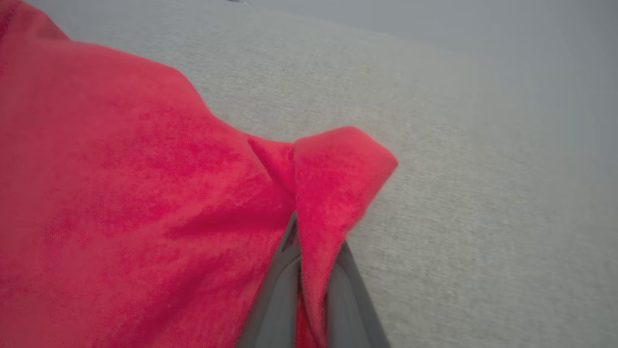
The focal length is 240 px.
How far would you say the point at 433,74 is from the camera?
17.3 cm

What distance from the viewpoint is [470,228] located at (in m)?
0.111

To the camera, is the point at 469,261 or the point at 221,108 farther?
the point at 221,108

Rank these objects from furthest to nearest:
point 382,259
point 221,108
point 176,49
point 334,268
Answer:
point 176,49 → point 221,108 → point 382,259 → point 334,268

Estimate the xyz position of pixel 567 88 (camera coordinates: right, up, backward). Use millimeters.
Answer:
(221, 90, -193)

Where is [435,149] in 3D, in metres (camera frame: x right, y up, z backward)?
(0.070, 0.025, -0.132)

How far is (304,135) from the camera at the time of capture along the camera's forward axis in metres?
0.127

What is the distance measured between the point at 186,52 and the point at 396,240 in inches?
6.81

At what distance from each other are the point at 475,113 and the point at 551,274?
102mm

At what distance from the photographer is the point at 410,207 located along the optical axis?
0.113 m

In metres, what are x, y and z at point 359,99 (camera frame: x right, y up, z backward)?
(0.031, 0.058, -0.147)

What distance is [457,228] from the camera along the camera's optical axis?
0.361ft

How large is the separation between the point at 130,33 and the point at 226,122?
0.121m

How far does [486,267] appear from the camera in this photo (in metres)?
0.102

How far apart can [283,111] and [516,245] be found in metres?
0.134

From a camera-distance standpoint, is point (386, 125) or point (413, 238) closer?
point (413, 238)

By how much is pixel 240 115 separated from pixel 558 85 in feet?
0.861

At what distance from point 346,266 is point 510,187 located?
0.113 meters

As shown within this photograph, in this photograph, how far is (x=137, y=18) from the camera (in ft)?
0.586

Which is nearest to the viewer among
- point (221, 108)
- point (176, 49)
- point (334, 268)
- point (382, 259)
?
point (334, 268)

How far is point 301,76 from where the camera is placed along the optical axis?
0.154 m

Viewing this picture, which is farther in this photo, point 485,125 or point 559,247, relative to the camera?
point 485,125

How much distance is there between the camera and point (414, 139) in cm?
13.4
